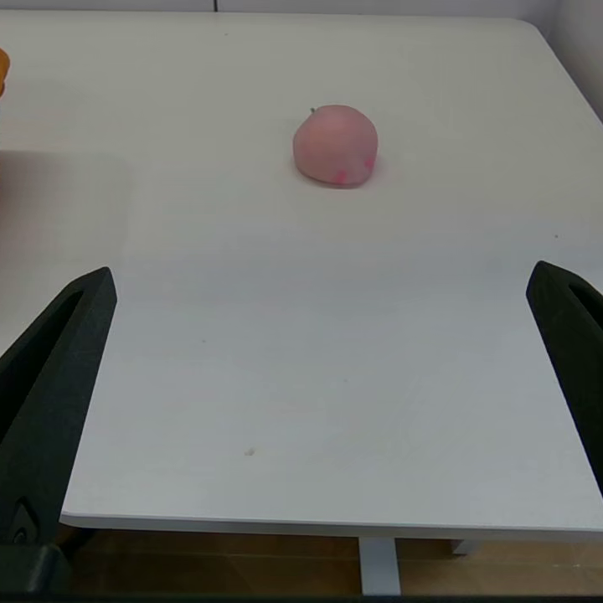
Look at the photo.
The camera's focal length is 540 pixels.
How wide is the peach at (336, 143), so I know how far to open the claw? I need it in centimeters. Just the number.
6.5
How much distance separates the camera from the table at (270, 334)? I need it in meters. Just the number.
0.316
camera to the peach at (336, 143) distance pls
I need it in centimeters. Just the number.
39.5
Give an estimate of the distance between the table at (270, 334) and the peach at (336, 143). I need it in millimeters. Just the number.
164
